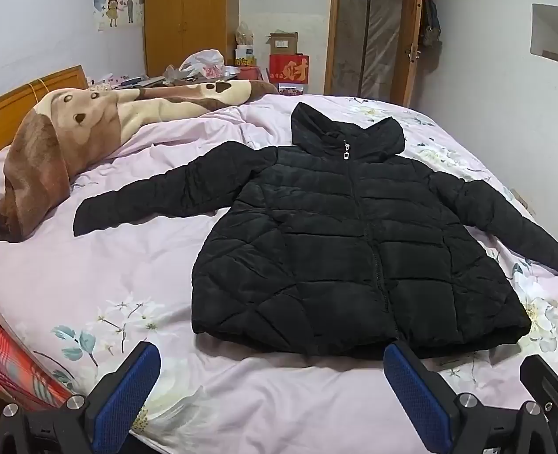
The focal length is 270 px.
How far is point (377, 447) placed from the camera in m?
0.198

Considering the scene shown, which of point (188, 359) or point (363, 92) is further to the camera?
point (363, 92)

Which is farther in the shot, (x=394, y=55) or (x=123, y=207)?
(x=394, y=55)

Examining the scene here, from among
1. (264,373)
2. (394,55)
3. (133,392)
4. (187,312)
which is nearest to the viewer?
(133,392)

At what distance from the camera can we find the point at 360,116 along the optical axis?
43.26 inches

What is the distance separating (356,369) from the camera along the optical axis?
0.281 m

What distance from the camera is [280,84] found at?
263.8cm

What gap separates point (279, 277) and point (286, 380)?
0.440 feet

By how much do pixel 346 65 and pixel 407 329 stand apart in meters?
3.180

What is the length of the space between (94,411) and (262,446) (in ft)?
0.770

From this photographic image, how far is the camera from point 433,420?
0.061 m

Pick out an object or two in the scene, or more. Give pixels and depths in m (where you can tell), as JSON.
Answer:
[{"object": "black hooded puffer jacket", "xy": [343, 243], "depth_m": 0.401}, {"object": "pink floral bed cover", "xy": [122, 287], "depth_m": 0.366}, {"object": "wardrobe", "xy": [188, 8]}, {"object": "door", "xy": [415, 28]}, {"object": "wooden headboard", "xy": [12, 106]}]

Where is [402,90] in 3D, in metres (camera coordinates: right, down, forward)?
(1.260, -1.451, 2.329)

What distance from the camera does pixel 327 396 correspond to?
256 mm

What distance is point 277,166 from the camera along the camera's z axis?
57.2 centimetres

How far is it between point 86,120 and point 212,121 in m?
0.430

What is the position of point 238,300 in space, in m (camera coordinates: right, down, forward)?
(-0.048, 0.087, 0.311)

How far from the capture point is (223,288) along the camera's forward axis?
0.324 meters
